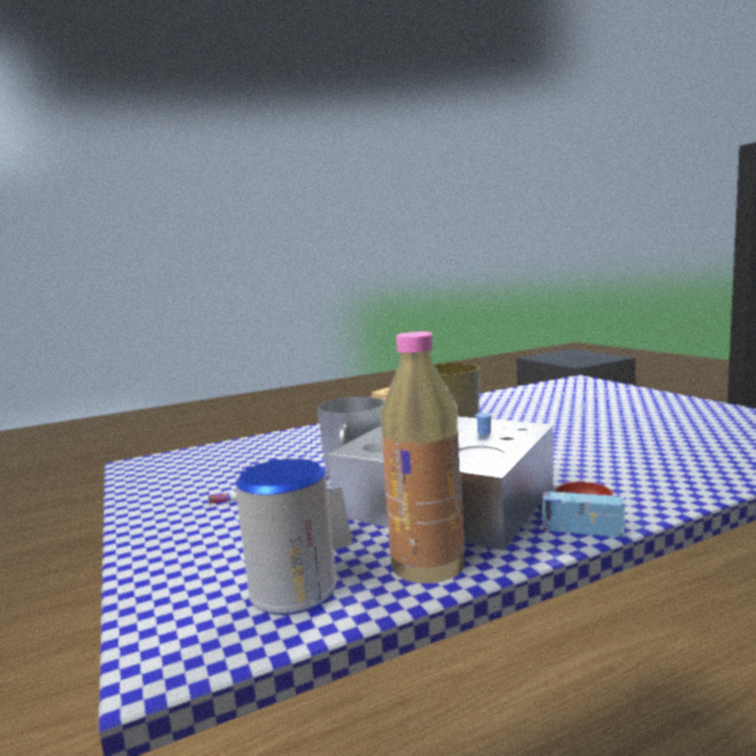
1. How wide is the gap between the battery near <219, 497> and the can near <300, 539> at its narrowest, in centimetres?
approximately 19.5 cm
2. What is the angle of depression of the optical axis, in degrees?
approximately 11°
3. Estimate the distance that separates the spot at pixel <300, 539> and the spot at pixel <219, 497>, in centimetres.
approximately 28.3 cm
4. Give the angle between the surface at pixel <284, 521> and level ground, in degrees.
approximately 90°
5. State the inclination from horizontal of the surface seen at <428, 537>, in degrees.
approximately 90°
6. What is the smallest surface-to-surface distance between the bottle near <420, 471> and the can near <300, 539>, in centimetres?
approximately 5.3 cm
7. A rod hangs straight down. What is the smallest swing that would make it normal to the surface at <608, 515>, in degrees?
approximately 90°
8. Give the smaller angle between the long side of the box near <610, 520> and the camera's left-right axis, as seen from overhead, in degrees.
approximately 20°
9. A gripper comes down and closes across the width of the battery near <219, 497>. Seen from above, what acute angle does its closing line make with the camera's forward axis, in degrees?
approximately 12°
